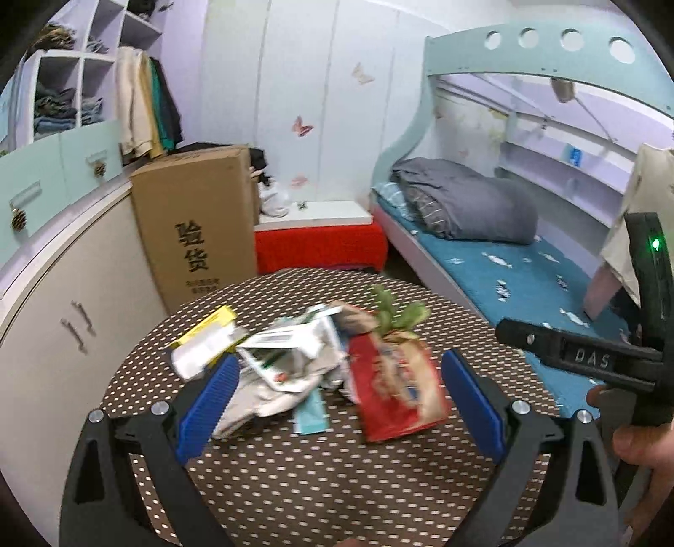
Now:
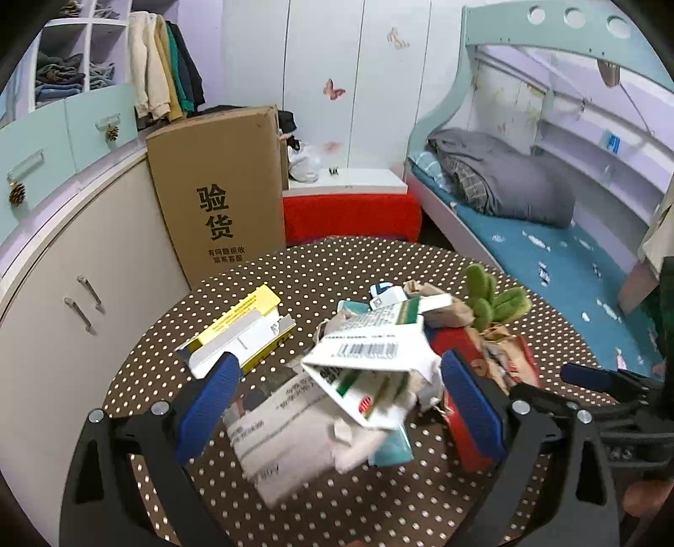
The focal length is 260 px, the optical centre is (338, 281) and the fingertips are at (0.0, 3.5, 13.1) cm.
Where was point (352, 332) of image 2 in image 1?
[274, 331]
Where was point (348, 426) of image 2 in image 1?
[266, 389]
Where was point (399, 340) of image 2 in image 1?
[295, 333]
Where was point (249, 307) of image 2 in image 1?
[213, 321]
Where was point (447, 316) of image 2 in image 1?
[355, 324]
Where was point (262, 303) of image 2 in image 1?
[223, 318]
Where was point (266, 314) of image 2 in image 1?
[225, 325]
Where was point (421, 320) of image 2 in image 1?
[313, 322]
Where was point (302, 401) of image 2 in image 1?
[247, 379]
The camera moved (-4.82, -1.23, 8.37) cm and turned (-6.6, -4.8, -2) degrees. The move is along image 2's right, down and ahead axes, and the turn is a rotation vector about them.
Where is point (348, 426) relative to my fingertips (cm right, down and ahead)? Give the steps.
Same point in image 1: (266, 389)
Lens distortion: significant, but it mostly cancels in the depth
With the camera's turn undone = (266, 389) rotated by (6.6, 4.8, 2) degrees = (288, 352)
Shift in y = 352 - 426 = -74 px
Pixels from centre = 352 - 281 = 71 px
Depth = (focal length × move down - pixels from centre × move ahead) / shift = (260 × (-1.23) - 71 × 8.37) / (-74) = (-319.8 - 594.27) / (-74) = -914.07 / (-74) = 12.4 cm
Right of the camera ≈ 0.5 cm
Down from the camera ≈ 7.8 cm
From the fingertips = (right, down, depth) - fingertips = (0.5, 7.8, 12.4) - (0.0, 3.5, 13.1) = (0.5, 4.3, -0.7) cm
Would the fingertips close on that exact spot? no
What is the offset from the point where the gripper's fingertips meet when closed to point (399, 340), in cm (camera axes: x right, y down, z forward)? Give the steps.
Same point in image 1: (295, 333)
Lens distortion: small
With the camera's turn undone = (295, 333) rotated by (6.6, 4.8, 2) degrees = (316, 301)
Shift in x = 316 - 399 = -83 px
Pixels from centre = 316 - 338 = -22 px
Depth = (focal length × move right - pixels from centre × move ahead) / shift = (260 × (-4.82) - (-22) × 8.37) / (-83) = (-1253.2 - (-184.14)) / (-83) = -1069.06 / (-83) = 12.9 cm
Right of the camera = (x - centre x) × depth / focal length = (399 - 338) × 12.9 / 260 = 3.0 cm
Down from the camera = (y - centre y) × depth / focal length = (340 - 281) × 12.9 / 260 = 2.9 cm
From the fingertips = (right, down, depth) - fingertips = (3.0, 2.9, 12.9) - (0.0, 3.5, 13.1) = (3.0, -0.6, -0.2) cm
Would the fingertips close on that exact spot? maybe
